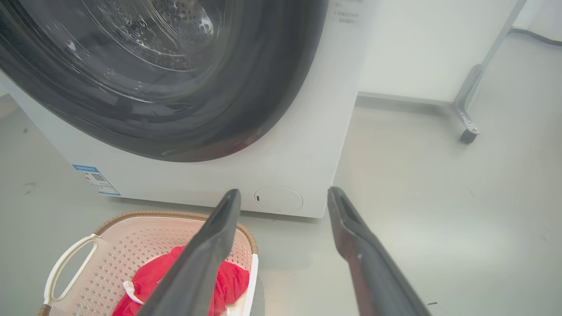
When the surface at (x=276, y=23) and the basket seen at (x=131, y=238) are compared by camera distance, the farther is the basket seen at (x=131, y=238).
